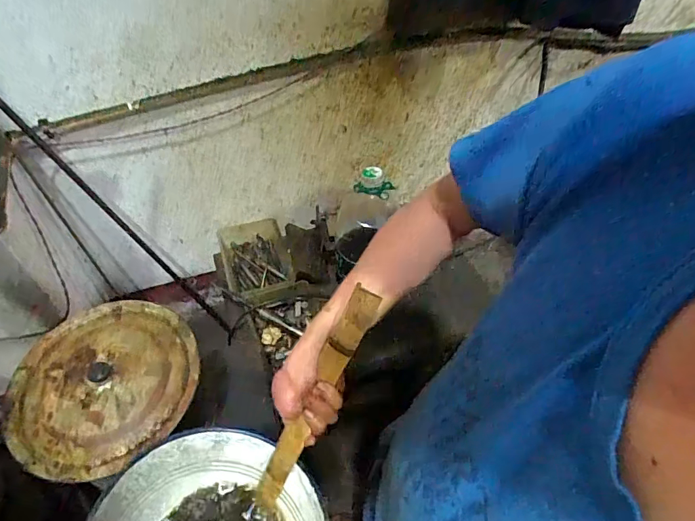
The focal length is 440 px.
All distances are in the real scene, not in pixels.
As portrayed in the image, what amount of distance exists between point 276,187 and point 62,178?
1.911 ft

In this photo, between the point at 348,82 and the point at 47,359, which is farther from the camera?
the point at 348,82

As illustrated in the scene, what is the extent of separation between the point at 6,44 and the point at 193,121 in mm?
388

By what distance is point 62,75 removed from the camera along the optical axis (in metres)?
0.88

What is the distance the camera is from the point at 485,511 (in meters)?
0.28

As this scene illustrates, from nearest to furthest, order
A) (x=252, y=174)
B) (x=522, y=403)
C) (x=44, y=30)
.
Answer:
1. (x=522, y=403)
2. (x=44, y=30)
3. (x=252, y=174)

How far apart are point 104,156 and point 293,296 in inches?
23.22

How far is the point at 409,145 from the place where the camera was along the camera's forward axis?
57.38 inches

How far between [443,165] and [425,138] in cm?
14.9

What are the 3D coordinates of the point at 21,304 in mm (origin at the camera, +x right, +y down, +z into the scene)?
(-765, 102, 979)

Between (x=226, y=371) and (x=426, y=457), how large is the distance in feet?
1.76

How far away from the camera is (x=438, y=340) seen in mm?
1261

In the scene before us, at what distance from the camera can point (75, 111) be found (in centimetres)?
94.0

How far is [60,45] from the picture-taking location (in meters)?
0.84

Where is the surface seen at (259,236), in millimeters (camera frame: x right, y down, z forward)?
(-267, -73, 1297)

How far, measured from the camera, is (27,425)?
0.55m

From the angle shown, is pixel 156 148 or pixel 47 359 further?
pixel 156 148

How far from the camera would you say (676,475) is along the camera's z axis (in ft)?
0.59

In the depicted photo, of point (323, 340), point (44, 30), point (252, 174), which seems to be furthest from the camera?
point (252, 174)

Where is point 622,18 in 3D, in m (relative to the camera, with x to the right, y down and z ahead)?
(0.834, -0.738, 1.382)

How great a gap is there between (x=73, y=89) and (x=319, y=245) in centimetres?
69.4

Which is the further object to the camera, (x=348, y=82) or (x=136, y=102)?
(x=348, y=82)

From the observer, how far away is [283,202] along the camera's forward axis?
142.0 centimetres
